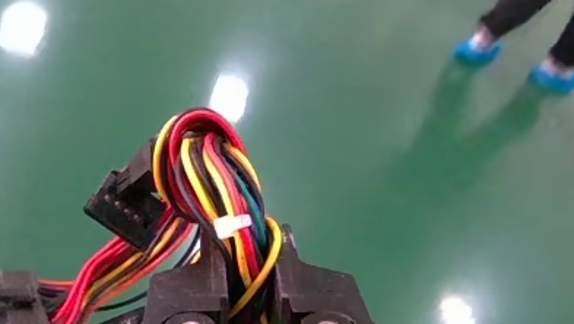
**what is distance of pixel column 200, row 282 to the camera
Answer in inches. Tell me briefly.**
In this image, the depth of pixel column 200, row 282 is roughly 5 in.

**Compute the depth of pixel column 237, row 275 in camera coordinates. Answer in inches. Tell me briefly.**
The estimated depth of pixel column 237, row 275 from the camera is 6 in.

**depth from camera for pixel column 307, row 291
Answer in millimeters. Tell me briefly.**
Seen from the camera, pixel column 307, row 291 lies at a depth of 130 mm.

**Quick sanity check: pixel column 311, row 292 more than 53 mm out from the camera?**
Yes.

